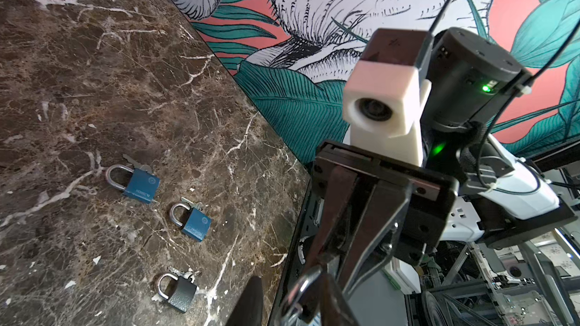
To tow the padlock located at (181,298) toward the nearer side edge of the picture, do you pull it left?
yes
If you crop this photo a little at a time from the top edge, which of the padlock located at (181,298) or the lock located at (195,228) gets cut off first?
the lock
